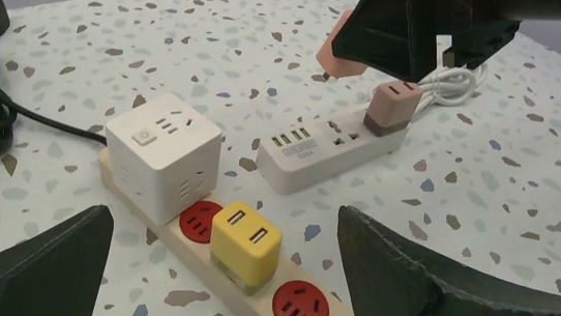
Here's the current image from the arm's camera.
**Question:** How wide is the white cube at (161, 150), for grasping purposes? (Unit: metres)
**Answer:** 0.085

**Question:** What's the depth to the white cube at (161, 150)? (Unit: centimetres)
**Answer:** 25.8

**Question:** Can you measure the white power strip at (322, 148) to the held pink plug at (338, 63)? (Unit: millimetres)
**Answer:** 95

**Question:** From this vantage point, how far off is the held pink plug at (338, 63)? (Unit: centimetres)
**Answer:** 28.9

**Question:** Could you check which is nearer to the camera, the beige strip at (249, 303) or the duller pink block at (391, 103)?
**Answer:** beige strip

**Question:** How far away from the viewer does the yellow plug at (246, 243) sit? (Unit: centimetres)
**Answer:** 23.0

